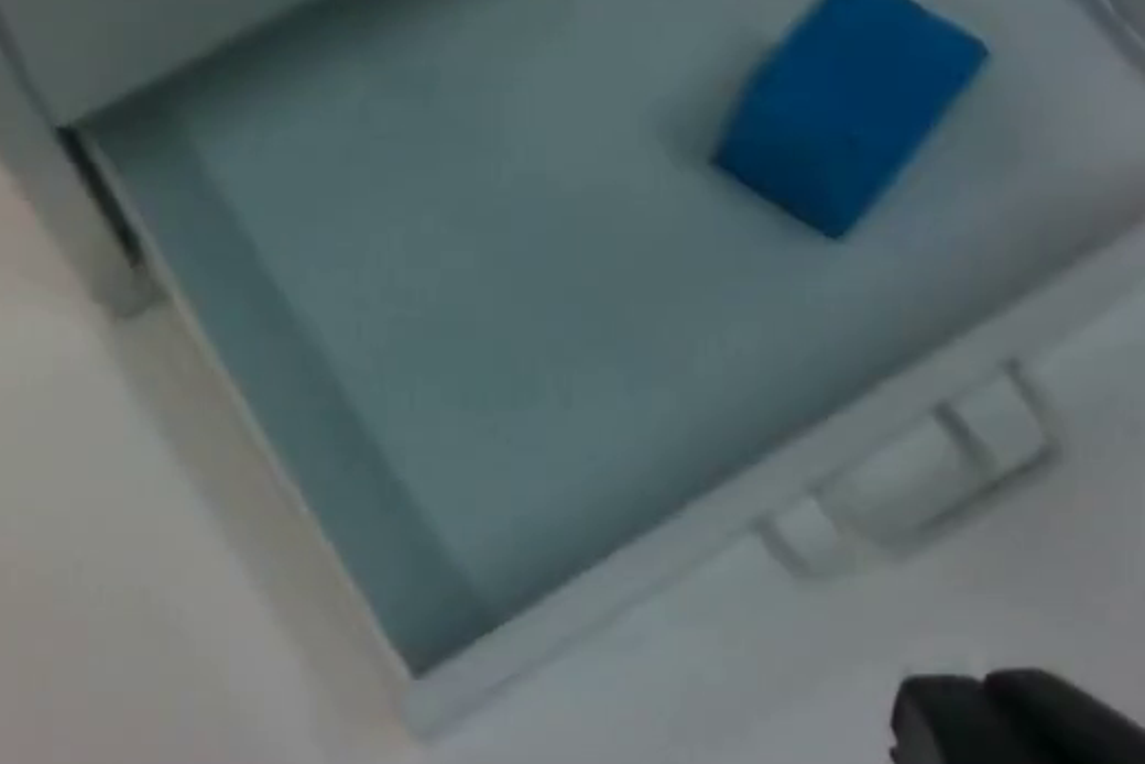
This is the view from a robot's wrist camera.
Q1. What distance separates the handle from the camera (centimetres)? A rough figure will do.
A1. About 39 cm.

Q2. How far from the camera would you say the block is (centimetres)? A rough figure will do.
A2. Maybe 39 cm.

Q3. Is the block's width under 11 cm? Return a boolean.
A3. true

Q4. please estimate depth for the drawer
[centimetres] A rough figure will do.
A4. The drawer sits about 40 cm away.

